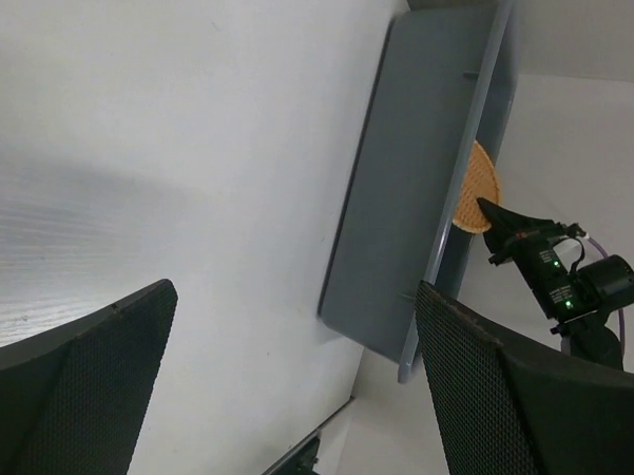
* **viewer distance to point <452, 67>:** 19.5in
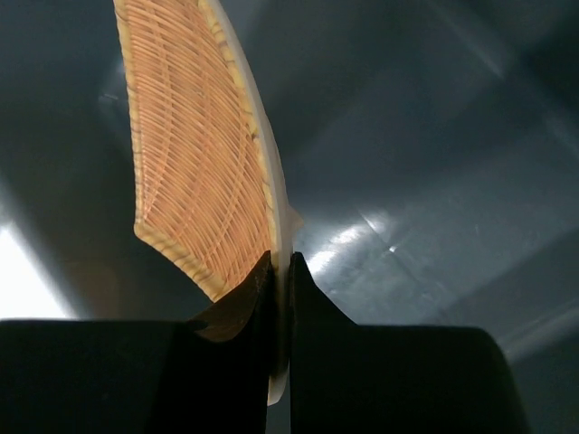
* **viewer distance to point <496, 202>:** 10.3in
